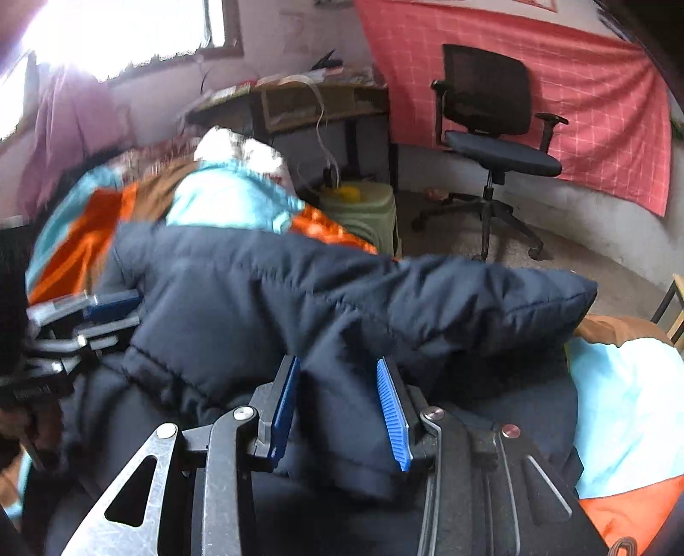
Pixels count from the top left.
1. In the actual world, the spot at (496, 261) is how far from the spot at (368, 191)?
67.9 centimetres
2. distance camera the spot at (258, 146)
51.8 centimetres
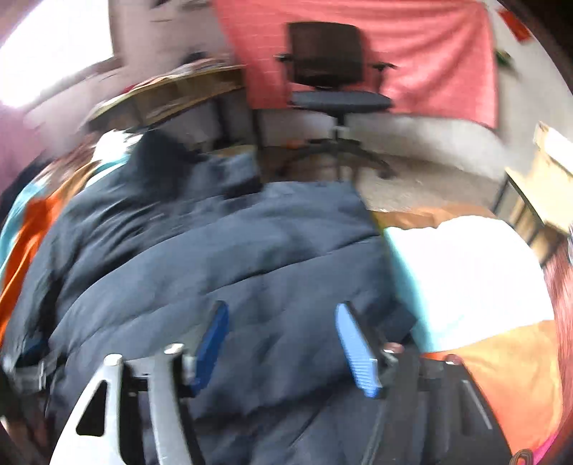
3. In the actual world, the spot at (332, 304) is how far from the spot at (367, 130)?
158.6 centimetres
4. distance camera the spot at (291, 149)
158.5 centimetres
